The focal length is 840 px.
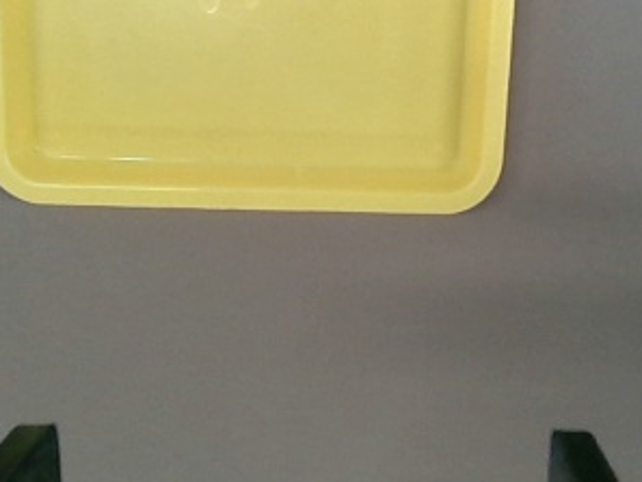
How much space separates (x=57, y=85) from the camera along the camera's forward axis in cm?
55.2

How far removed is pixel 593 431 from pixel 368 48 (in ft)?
1.074

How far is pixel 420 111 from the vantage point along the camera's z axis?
0.558 metres

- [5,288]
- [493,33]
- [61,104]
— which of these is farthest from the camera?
[5,288]

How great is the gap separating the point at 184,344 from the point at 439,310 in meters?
0.181

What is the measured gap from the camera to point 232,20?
53.9 centimetres

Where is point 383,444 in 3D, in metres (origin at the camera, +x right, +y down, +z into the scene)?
(0.047, 0.146, 0.629)

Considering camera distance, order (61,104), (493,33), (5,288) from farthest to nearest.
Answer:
(5,288) > (61,104) > (493,33)

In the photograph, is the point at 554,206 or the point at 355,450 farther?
the point at 355,450

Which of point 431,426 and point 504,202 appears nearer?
point 504,202

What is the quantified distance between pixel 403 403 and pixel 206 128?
0.242 meters

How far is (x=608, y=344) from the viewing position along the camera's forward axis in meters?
0.606

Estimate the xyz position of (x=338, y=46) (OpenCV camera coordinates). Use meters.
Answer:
(0.012, -0.129, 0.544)

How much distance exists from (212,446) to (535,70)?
0.352 m

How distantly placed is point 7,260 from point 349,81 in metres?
0.263

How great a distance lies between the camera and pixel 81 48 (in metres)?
0.544

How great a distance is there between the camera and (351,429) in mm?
625

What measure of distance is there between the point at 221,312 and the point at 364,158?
147 millimetres

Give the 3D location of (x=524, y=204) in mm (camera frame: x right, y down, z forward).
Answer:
(141, -26, 576)

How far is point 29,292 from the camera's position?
594 millimetres

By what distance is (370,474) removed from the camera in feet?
2.088

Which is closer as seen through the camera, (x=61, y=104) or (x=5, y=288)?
(x=61, y=104)

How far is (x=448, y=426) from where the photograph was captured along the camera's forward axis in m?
0.625
